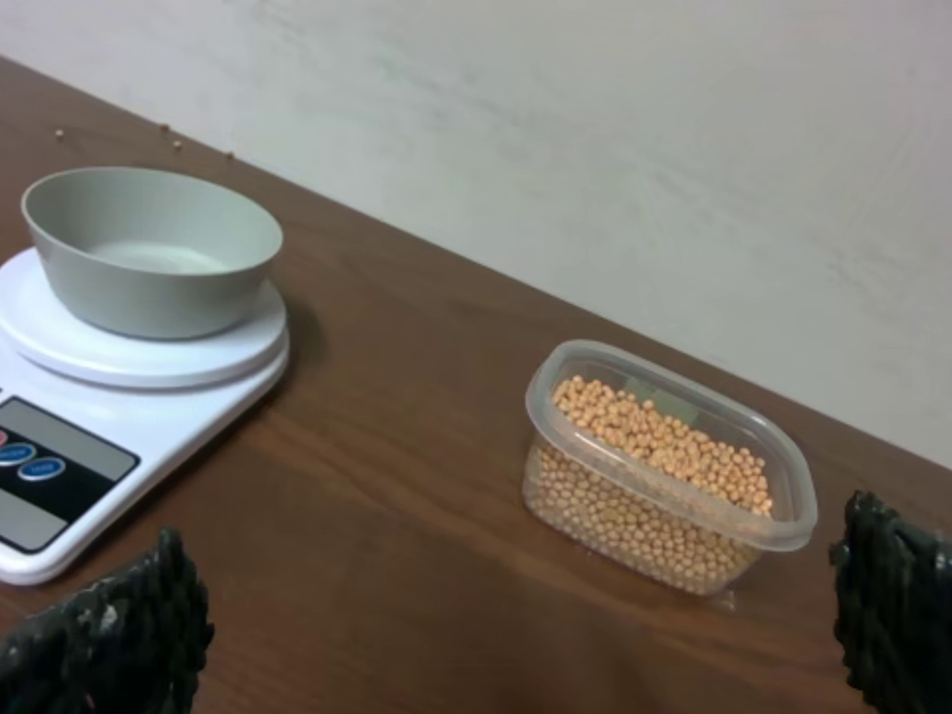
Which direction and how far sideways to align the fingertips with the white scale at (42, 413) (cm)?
My estimate is 20.1 cm to the left.

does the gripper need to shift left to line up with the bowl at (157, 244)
yes

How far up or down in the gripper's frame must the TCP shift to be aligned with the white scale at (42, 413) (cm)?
The gripper should go 6.8 cm down.

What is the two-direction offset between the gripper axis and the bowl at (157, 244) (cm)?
It's 20.5 cm to the left and 2.7 cm down in the gripper's frame.

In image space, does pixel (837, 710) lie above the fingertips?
No.

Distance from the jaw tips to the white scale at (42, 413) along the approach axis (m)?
The white scale at (42, 413): 0.169 m.

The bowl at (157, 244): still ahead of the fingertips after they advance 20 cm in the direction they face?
yes

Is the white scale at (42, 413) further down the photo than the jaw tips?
No.

